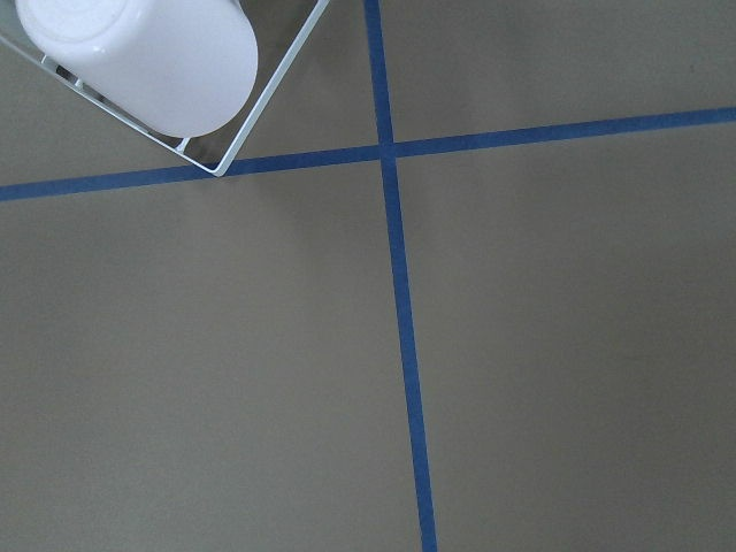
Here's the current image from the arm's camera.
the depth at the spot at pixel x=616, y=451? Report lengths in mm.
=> I'd say 354 millimeters.
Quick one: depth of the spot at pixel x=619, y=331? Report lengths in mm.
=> 353 millimeters from the camera.
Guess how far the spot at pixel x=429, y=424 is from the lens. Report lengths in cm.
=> 35.5 centimeters, roughly.
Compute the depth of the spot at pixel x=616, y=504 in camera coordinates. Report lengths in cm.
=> It's roughly 35.4 centimeters from the lens.
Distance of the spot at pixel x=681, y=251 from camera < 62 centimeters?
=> yes
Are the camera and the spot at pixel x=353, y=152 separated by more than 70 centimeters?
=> no
